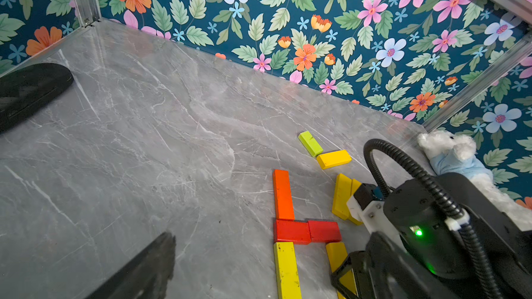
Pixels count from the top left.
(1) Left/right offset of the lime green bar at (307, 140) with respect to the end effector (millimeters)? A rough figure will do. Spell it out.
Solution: right seventy-seven millimetres
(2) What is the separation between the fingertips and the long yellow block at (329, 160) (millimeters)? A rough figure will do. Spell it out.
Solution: three hundred eighty-eight millimetres
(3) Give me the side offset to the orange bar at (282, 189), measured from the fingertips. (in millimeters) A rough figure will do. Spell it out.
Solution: right twelve millimetres
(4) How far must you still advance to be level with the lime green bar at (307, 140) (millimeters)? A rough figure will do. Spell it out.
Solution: three hundred fifty-three millimetres
